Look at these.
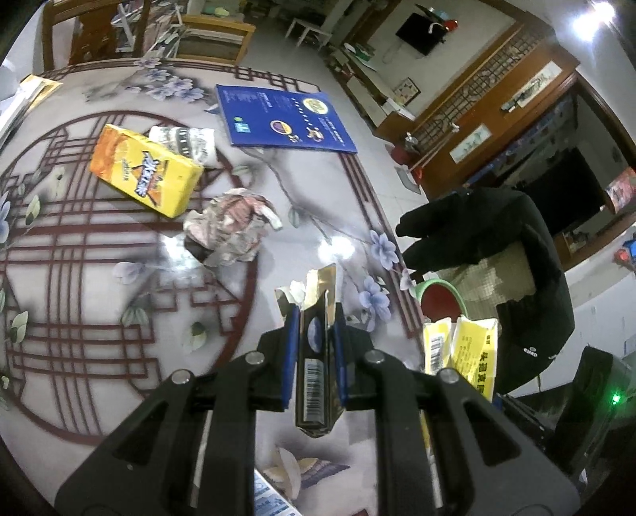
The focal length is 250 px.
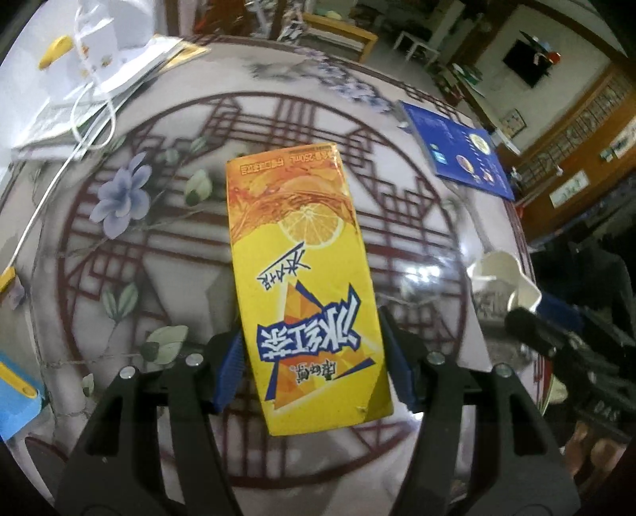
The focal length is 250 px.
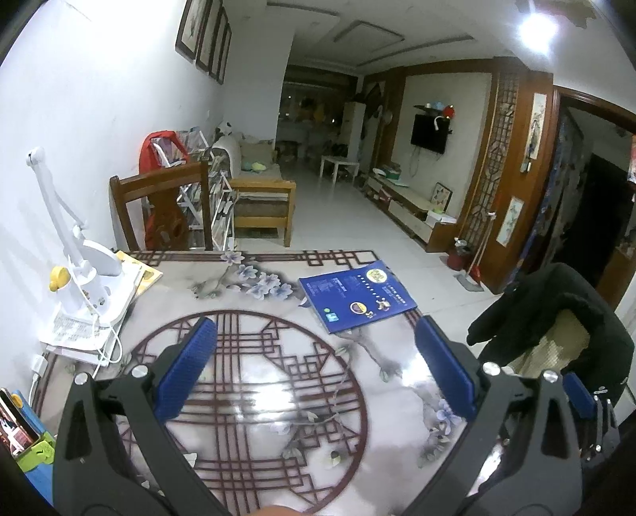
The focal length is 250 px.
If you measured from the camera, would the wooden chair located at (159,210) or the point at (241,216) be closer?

The wooden chair located at (159,210)

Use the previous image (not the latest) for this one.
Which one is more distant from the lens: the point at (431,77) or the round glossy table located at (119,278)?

The point at (431,77)

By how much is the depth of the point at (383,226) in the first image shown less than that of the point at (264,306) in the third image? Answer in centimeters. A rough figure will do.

12 cm

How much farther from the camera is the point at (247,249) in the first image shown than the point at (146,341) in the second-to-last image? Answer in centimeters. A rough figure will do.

9 cm

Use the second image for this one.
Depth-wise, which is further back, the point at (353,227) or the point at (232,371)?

The point at (353,227)

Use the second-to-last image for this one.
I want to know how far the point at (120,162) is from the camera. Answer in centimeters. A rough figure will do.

18 cm

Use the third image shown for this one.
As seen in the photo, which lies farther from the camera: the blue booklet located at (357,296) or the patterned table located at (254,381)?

The blue booklet

